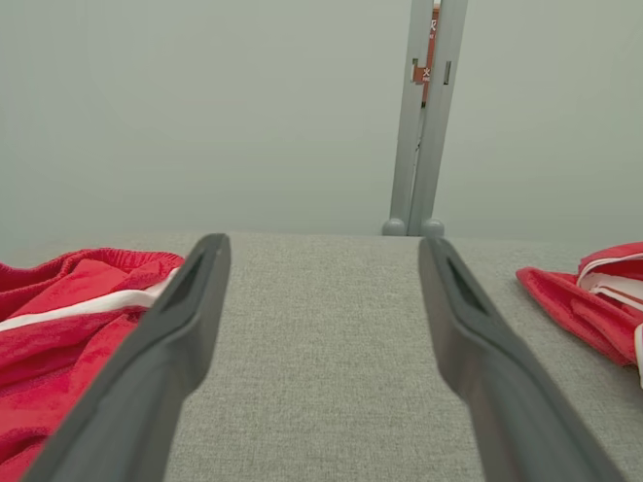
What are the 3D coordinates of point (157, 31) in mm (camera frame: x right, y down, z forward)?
(-228, -292, 644)

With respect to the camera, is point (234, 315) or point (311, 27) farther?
point (311, 27)

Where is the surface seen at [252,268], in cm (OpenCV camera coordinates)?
(-5.8, 2.3, 40.4)

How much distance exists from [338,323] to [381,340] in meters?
0.034

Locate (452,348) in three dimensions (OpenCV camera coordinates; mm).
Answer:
(24, 19, 86)

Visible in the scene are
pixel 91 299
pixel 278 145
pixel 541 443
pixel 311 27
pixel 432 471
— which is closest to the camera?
pixel 541 443

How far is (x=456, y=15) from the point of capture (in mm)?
659

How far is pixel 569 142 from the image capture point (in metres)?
0.754

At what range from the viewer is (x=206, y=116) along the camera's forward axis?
70.4 centimetres

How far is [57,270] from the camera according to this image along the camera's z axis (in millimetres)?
336

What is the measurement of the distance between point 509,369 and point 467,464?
197mm

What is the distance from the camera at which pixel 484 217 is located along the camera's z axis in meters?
0.812

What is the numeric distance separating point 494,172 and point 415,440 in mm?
609

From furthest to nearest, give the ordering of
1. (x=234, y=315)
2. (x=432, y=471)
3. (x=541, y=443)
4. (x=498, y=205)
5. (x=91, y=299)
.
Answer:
(x=498, y=205)
(x=234, y=315)
(x=91, y=299)
(x=432, y=471)
(x=541, y=443)

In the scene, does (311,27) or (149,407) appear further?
(311,27)

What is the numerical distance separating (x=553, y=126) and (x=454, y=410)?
24.24 inches

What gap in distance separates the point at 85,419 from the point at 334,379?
0.238 m

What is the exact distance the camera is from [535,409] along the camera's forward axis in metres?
0.068

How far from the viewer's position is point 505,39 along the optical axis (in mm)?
676

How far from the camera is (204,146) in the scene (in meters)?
0.725

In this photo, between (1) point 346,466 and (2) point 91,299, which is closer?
(1) point 346,466

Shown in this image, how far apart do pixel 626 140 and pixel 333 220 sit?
48.7 centimetres

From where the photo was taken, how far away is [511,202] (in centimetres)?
80.2
